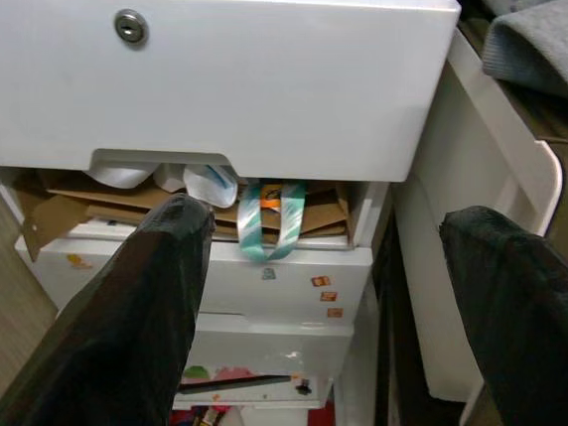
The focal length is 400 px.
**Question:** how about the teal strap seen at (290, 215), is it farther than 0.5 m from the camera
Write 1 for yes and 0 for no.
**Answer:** 0

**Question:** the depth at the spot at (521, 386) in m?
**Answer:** 0.07 m

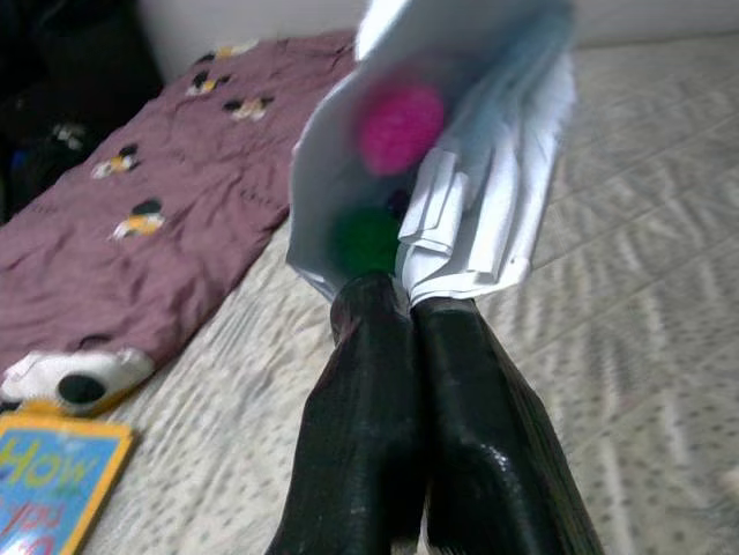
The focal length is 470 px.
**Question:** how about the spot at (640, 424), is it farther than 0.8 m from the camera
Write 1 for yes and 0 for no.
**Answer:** 0

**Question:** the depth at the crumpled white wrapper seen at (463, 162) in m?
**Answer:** 0.10 m

